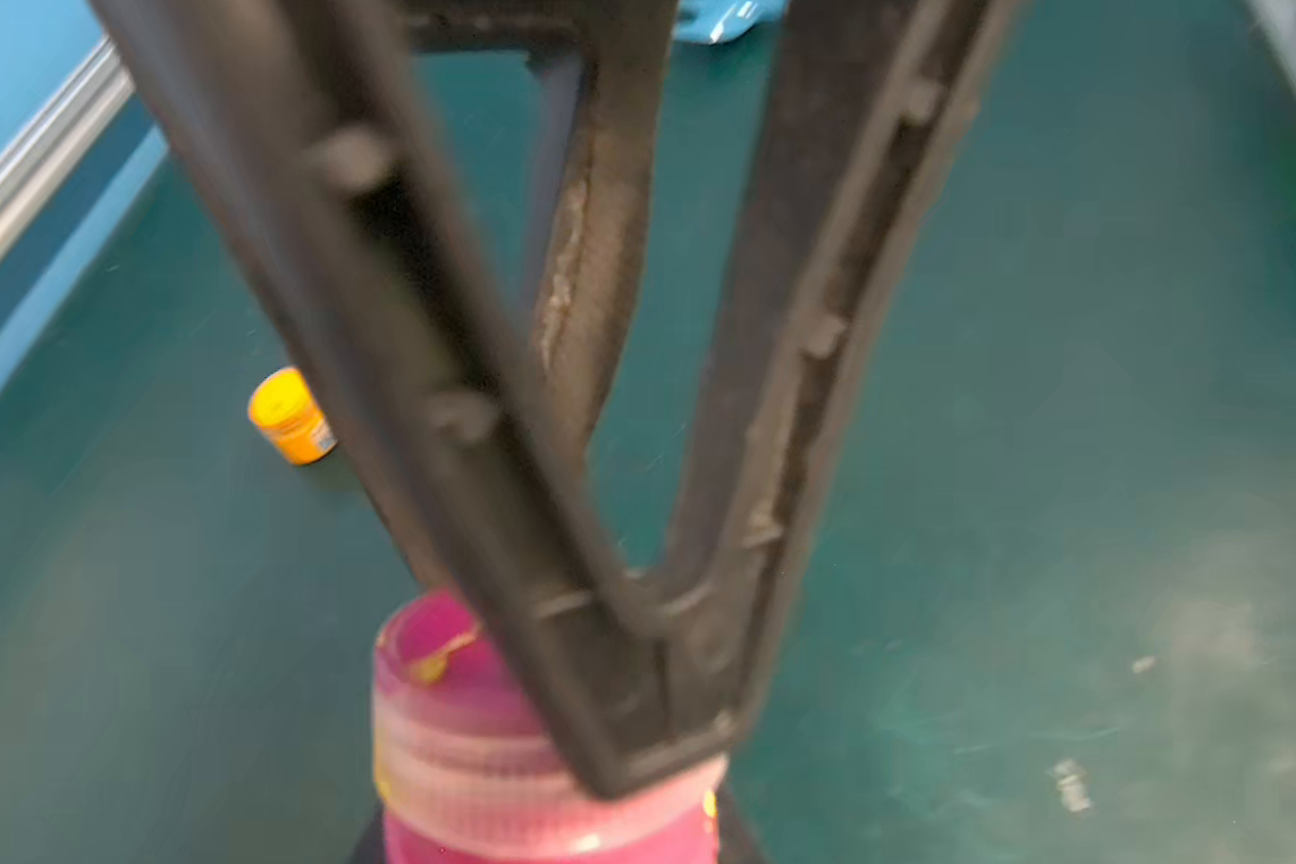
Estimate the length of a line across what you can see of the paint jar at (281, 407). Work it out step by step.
Actual size ≈ 4.2 cm
Edge pixels: (266, 379), (311, 461)
Apparent size = sqrt((311 - 266)^2 + (461 - 379)^2) = 94 px
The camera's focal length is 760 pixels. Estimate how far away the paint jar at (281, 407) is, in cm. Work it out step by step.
Depth = focal length * actual size / apparent size = 760 * 4.2 / 94 = 34.0 cm
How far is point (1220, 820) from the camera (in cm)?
20.6
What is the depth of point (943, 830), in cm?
22.2
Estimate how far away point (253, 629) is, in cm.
33.0
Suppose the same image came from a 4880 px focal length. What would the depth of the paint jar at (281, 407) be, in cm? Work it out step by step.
Depth = focal length * actual size / apparent size = 4880 * 4.2 / 94 = 218.0 cm
